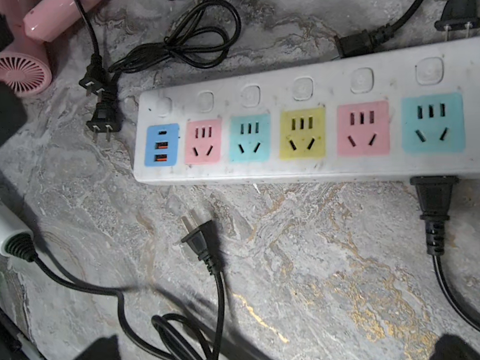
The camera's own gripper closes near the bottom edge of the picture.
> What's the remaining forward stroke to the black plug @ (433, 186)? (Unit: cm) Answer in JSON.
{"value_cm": 11.5}
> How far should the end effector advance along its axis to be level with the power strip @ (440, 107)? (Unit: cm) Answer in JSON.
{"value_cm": 13.5}
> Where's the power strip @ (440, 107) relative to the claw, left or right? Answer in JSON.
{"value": "right"}
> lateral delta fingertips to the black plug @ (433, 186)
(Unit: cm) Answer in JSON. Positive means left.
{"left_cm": -9.3}
